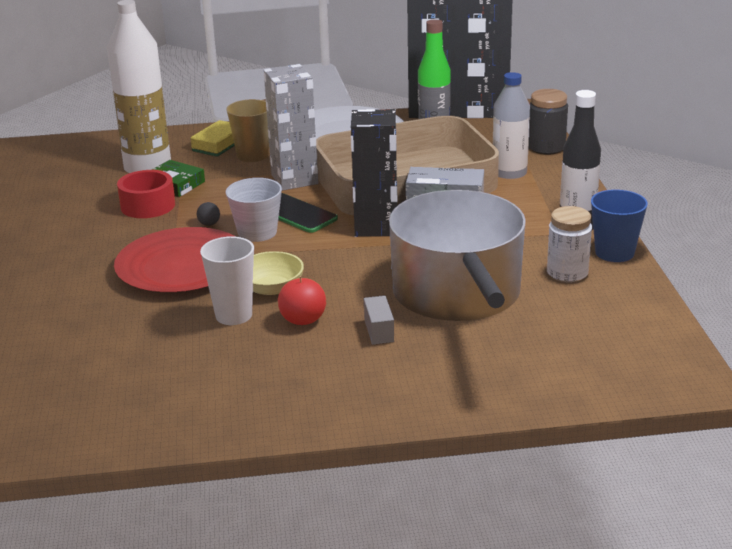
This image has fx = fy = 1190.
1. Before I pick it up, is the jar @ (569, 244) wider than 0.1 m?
No.
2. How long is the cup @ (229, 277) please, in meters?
0.13
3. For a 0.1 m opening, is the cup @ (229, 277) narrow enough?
Yes.
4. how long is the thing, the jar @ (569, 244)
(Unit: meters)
0.12
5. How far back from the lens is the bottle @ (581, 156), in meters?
1.88
